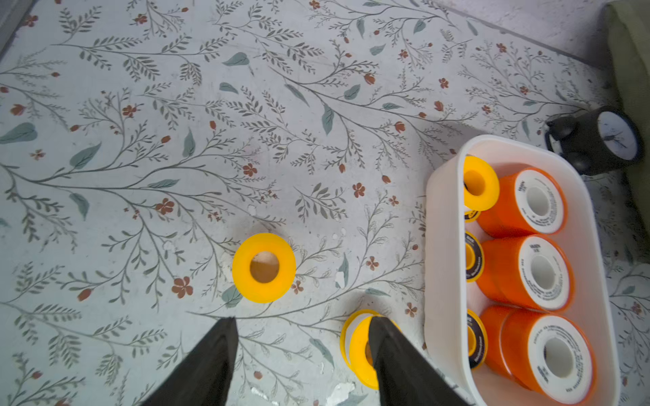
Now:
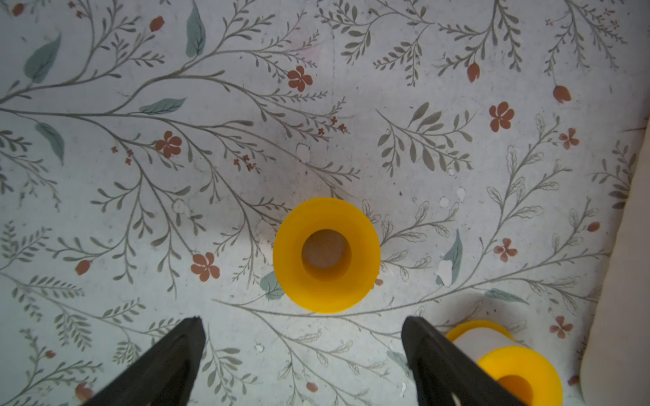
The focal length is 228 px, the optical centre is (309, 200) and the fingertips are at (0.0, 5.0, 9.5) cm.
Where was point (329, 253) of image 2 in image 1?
[268, 272]
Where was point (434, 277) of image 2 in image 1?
[334, 283]
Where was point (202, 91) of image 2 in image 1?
[190, 175]
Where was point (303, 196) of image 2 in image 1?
[251, 235]
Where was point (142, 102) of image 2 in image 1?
[150, 181]
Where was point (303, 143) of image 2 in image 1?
[252, 204]
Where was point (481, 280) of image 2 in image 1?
[362, 283]
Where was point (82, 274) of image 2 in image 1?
[82, 300]
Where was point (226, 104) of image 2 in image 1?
[205, 183]
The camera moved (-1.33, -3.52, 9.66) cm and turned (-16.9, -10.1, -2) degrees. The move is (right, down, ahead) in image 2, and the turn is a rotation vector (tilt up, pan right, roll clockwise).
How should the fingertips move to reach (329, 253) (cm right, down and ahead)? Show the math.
In image 1: (268, 272)
Lens distortion: small, but non-square pixels can throw off triangulation
Depth by eye ≈ 14.4 cm
Right of the camera ≈ 1.2 cm
Down from the camera ≈ 3.1 cm
Offset = (right, down, depth) - fingertips = (1.2, 3.1, 14.4) - (0.0, 5.0, 9.5) = (1.2, -1.9, 4.9) cm
Between the fingers? no
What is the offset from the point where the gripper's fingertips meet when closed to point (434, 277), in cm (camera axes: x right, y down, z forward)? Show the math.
In image 1: (334, 283)
Lens distortion: small
Corrected for the turn = (334, 283) rotated by (16.9, 10.1, 2) degrees = (372, 215)
Shift in x = 372 - 434 = -62 px
Pixels from centre = 372 - 309 = 63 px
Depth = (focal length · move right - pixels from centre · move ahead) / shift = (228 · (-1.33) - 63 · 9.66) / (-62) = (-303.24 - 608.58) / (-62) = -911.82 / (-62) = 14.7 cm
Right of the camera ≈ 8.1 cm
Down from the camera ≈ 4.7 cm
Offset = (right, down, depth) - fingertips = (8.1, 4.7, 14.7) - (0.0, 5.0, 9.5) = (8.1, -0.3, 5.2) cm
Between the fingers? no
